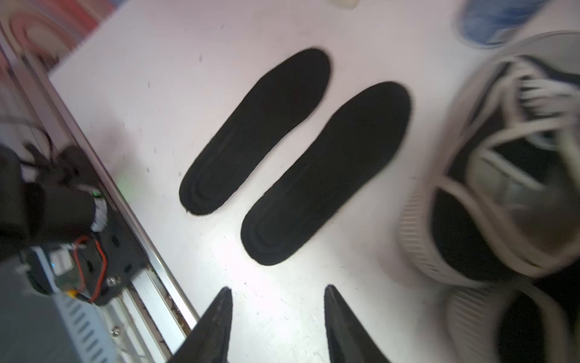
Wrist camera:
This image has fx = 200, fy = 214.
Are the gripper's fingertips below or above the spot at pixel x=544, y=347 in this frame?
The gripper's fingertips appear above the spot at pixel x=544, y=347 in the frame.
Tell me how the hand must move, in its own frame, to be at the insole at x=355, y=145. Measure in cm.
The move is 8.2 centimetres to the right, 1.8 centimetres up and 16.2 centimetres forward.
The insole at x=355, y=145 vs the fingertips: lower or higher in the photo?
In the photo, the insole at x=355, y=145 appears higher than the fingertips.
